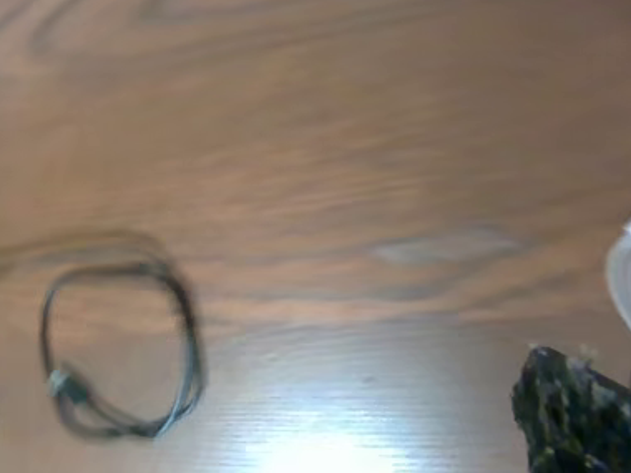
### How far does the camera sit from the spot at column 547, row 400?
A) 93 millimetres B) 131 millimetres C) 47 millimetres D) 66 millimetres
A

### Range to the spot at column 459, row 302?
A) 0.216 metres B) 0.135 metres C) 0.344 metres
C

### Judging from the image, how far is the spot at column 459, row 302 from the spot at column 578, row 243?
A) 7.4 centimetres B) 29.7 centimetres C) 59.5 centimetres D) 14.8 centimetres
A

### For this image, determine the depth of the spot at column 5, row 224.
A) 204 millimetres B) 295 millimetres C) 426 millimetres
C

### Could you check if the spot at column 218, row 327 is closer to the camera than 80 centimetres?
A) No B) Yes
B

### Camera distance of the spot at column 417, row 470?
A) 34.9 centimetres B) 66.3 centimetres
A

